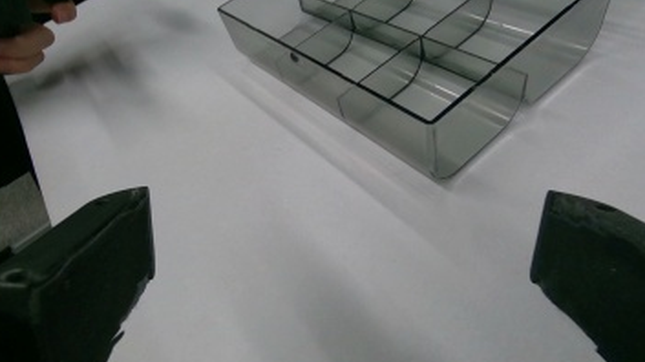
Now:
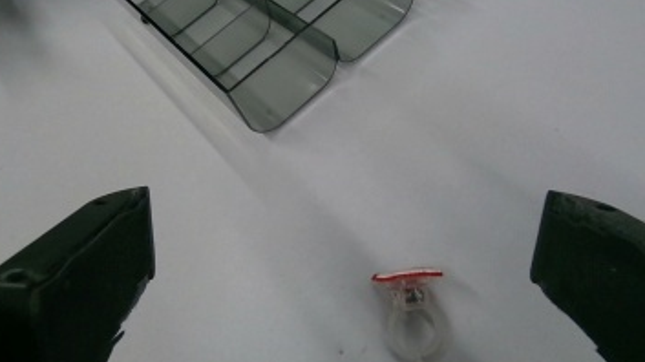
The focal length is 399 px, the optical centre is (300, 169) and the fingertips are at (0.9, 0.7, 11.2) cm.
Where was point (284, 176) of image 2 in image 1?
[475, 231]
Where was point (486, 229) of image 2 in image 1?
out of view
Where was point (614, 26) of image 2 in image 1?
out of view
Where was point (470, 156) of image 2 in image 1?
out of view
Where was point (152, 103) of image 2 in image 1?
[286, 148]
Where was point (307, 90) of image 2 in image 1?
[489, 133]
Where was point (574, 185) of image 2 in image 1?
out of view
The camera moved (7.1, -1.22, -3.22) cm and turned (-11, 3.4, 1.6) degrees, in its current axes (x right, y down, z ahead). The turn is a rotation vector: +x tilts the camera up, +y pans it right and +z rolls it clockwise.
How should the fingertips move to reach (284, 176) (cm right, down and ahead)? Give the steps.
In image 1: (475, 231)
Lens distortion: small
With the camera's turn undone = (475, 231) rotated by (11, -3.4, -1.6) degrees = (446, 149)
Shift in x = 446 - 284 = 162 px
Pixels from centre = 446 - 300 = 146 px
Depth = (focal length * move right - pixels from centre * move ahead) / shift = (399 * 7.1 - 146 * (-3.22)) / 162 = (2832.9 - (-470.12)) / 162 = 3303.02 / 162 = 20.4 cm
Right of the camera = (x - centre x) * depth / focal length = (284 - 300) * 20.4 / 399 = -0.8 cm
Down from the camera = (y - centre y) * depth / focal length = (176 - 169) * 20.4 / 399 = 0.4 cm
Offset = (right, down, depth) - fingertips = (-0.8, 0.4, 20.4) - (0.9, 0.7, 11.2) = (-1.7, -0.3, 9.2) cm
Between the fingers? no
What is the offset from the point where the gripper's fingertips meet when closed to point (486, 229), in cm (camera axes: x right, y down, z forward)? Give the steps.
In image 1: out of view, so can't triangulate
Depth by eye ≈ 16.4 cm
Right of the camera = (x - centre x) * depth / focal length = (486 - 300) * 16.4 / 399 = 7.6 cm
Down from the camera = (y - centre y) * depth / focal length = (229 - 169) * 16.4 / 399 = 2.5 cm
Offset = (right, down, depth) - fingertips = (7.6, 2.5, 16.4) - (0.9, 0.7, 11.2) = (6.7, 1.8, 5.2) cm
Between the fingers? no
